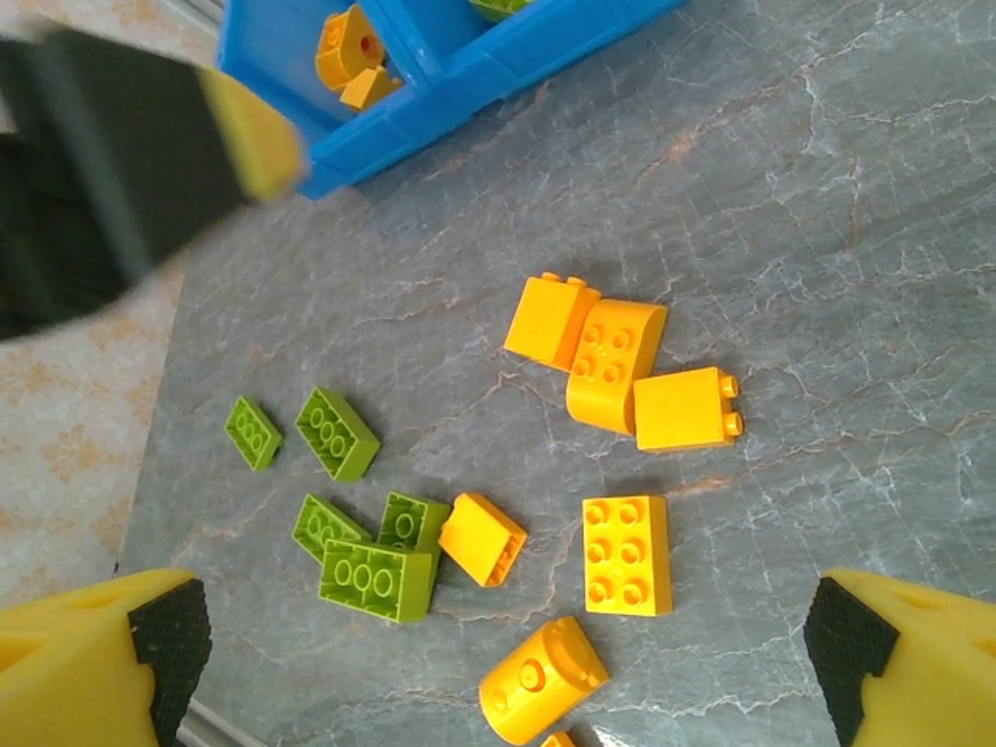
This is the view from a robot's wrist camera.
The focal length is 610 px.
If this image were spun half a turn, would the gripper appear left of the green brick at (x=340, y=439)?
Yes.
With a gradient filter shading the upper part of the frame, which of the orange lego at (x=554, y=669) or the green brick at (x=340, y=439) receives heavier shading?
The green brick.
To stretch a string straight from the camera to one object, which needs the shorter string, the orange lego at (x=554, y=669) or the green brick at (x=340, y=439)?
The orange lego.
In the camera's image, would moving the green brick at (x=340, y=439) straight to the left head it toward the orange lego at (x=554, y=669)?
No.
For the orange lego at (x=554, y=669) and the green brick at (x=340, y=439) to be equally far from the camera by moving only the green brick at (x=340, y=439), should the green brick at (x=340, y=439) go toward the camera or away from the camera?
Toward the camera.
